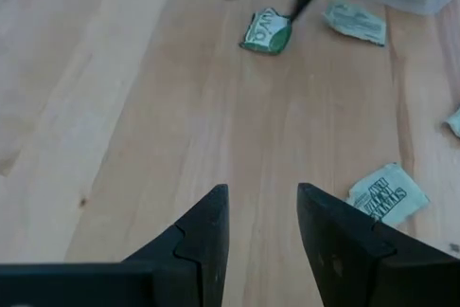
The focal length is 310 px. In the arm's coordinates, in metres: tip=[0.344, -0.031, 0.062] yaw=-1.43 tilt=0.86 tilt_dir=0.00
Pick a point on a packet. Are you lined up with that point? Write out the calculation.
Packet: at (265, 31)
Spot straight below the gripper: (231, 233)
Error right in the image ≈ 0.023 m
Error up in the image ≈ 0.145 m
Image right, in the arm's axes = (cos(yaw), sin(yaw)) = (cos(-1.43), sin(-1.43)) = (0.140, -0.990)
Image up, in the arm's axes = (-sin(yaw), cos(yaw)) = (0.990, 0.140)
Move = error right * image right + error up * image up = 0.023 * (0.140, -0.990) + 0.145 * (0.990, 0.140) = (0.147, -0.002) m
New position = tip + move = (0.344, -0.031) + (0.147, -0.002) = (0.491, -0.033) m
Distance to move = sqrt(0.147^2 + (-0.002)^2) = 0.147 m
Lined up (within 0.02 m)? 0.147 >= 0.02, so no
